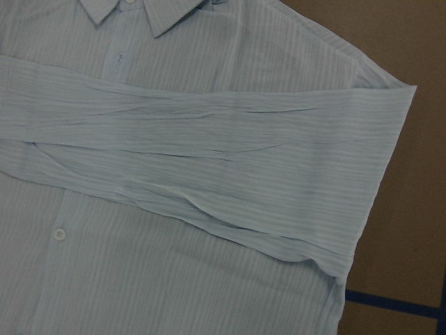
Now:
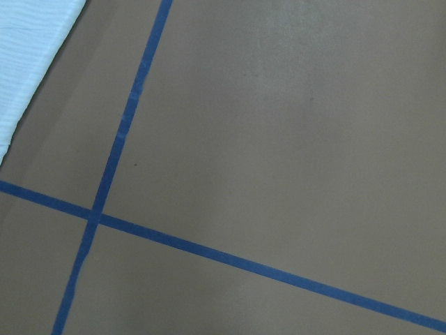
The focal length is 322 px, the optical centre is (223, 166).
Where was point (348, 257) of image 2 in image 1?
out of view
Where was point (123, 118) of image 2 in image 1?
out of view
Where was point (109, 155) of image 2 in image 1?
out of view
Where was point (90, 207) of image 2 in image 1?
[438, 306]
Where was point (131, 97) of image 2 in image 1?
out of view
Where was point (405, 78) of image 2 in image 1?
out of view
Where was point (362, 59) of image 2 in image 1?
out of view
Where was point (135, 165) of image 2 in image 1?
out of view
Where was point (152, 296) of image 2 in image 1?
out of view
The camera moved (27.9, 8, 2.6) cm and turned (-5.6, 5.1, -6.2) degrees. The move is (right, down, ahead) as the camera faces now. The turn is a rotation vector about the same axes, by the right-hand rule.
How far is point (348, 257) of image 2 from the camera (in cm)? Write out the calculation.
In image 1: out of view, so can't triangulate
Estimated depth ≈ 30.1 cm
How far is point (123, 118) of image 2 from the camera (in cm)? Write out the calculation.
In image 1: out of view, so can't triangulate
Estimated depth ≈ 29.7 cm
